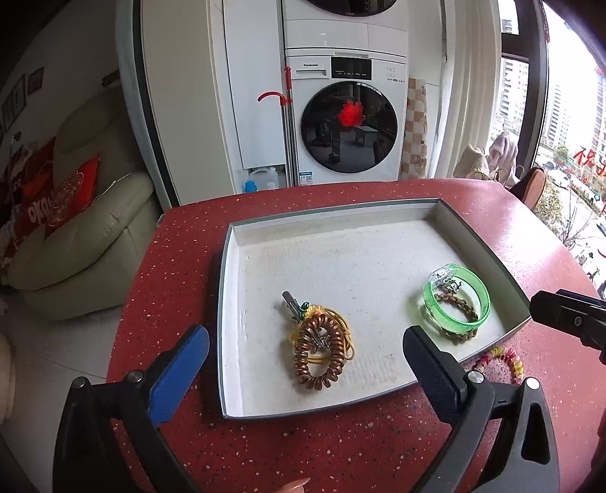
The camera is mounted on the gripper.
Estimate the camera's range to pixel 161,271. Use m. 0.269 meters
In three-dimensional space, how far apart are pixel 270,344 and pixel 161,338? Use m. 0.120 meters
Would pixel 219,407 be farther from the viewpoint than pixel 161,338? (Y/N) N
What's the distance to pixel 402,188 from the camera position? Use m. 0.389 meters
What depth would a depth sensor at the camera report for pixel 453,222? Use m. 0.271 meters
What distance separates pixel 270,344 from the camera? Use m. 0.191 meters
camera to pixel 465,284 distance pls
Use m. 0.218 meters
